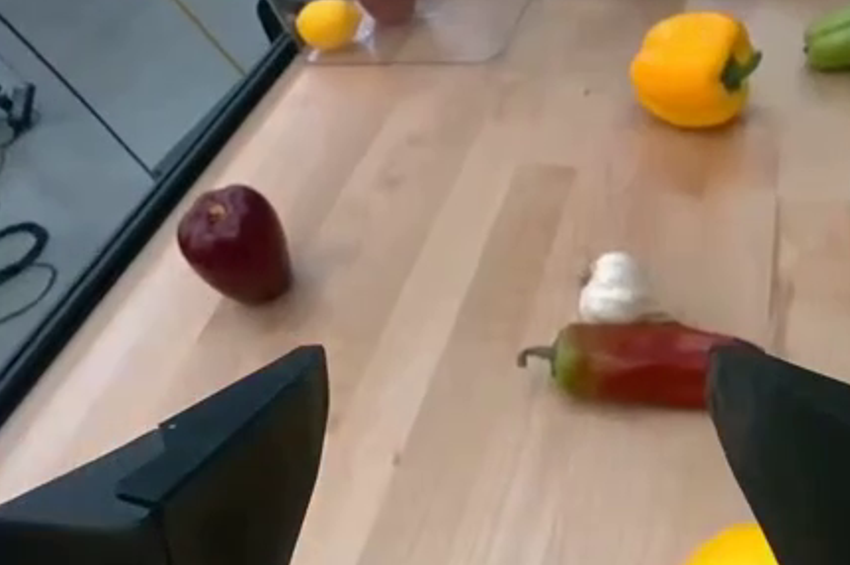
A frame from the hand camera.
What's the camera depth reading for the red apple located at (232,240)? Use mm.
423 mm.
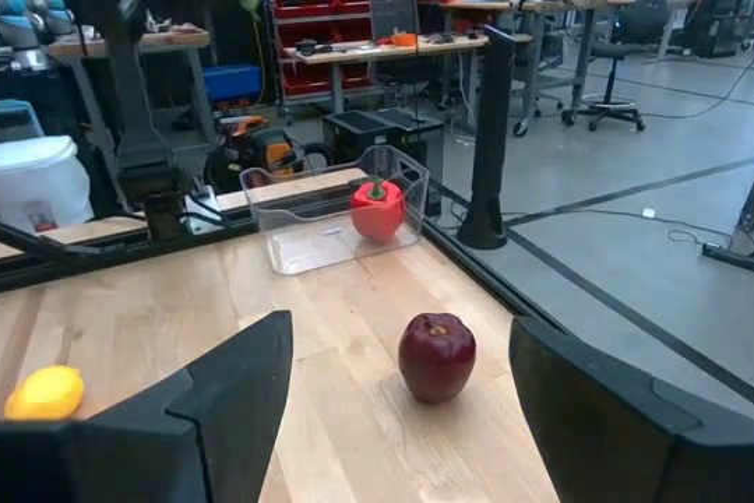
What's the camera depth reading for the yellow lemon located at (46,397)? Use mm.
408 mm.
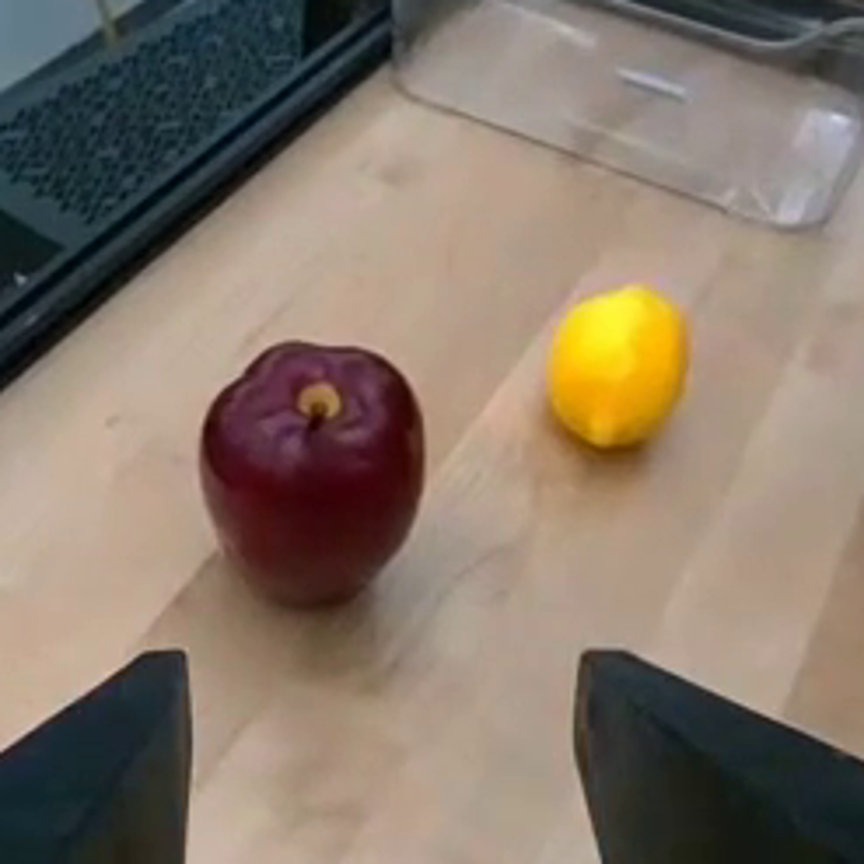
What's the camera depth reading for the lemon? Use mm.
410 mm.
